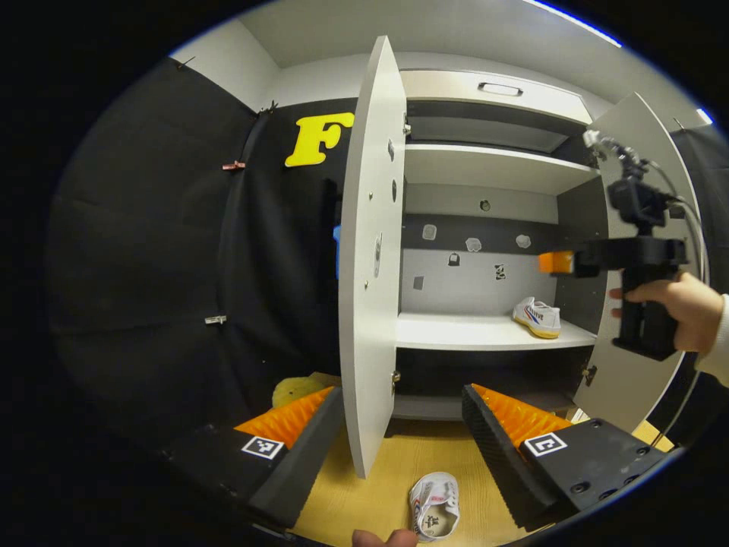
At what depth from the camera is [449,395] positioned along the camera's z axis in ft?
1.73

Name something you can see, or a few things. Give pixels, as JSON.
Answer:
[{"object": "shoe cabinet", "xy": [492, 95]}, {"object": "wooden floor", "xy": [401, 463]}]

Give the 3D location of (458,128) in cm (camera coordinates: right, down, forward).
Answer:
(24.9, -47.9, 54.1)

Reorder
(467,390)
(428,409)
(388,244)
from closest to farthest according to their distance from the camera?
1. (467,390)
2. (388,244)
3. (428,409)

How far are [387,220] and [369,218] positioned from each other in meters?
0.09

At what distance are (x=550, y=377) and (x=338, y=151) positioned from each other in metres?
1.20

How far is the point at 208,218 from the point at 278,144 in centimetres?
48.9

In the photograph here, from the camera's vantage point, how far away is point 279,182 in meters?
0.94

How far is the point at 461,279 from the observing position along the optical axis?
2.234 ft

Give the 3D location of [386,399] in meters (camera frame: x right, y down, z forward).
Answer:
(0.031, 0.256, 0.378)

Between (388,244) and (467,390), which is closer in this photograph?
(467,390)

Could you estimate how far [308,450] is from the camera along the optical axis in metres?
0.08

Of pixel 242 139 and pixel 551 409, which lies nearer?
pixel 551 409

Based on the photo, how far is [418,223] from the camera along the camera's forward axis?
27.65 inches

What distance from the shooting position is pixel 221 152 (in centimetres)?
79.6

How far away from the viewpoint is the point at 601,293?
13.55 inches

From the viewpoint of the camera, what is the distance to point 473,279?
671 millimetres

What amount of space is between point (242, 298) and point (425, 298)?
0.77 metres
